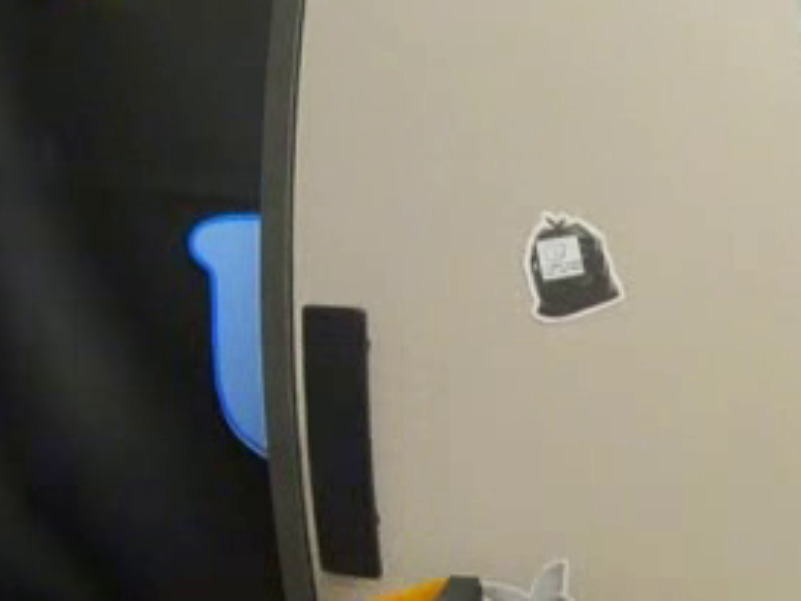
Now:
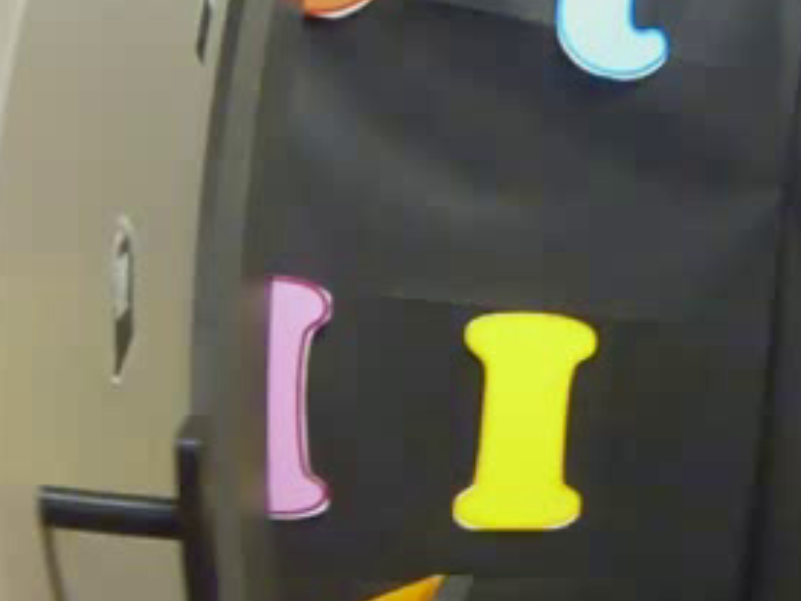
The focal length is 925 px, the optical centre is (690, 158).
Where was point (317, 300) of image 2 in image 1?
out of view
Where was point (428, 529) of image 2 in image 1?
out of view
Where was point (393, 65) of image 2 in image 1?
out of view
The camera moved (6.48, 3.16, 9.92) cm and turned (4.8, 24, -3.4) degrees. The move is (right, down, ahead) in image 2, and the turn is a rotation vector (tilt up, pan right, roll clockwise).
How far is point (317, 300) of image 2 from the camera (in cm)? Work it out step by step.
Same point in image 1: out of view, so can't triangulate
Depth ~ 95.0 cm
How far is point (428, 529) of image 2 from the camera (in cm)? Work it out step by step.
Same point in image 1: out of view, so can't triangulate
Depth ~ 98.1 cm
